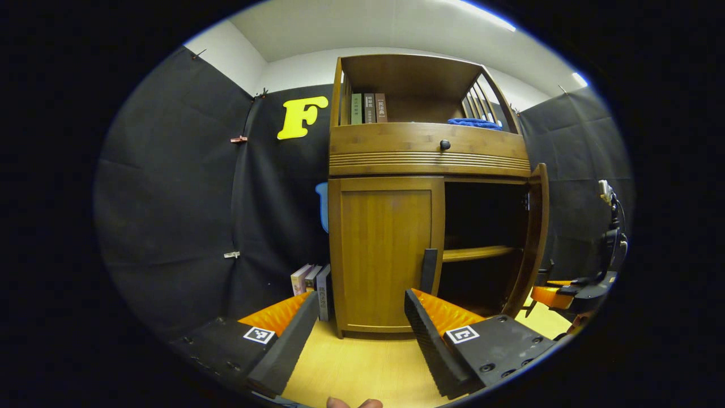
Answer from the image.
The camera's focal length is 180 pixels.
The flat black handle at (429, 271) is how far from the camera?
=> Looks like 38.6 cm.
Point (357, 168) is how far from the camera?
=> Looks like 42.8 cm.
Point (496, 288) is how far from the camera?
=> Looks like 48.3 cm.
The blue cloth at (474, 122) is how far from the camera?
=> Looks like 44.2 cm.
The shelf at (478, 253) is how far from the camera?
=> Looks like 42.0 cm.
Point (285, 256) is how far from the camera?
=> Looks like 92.2 cm.
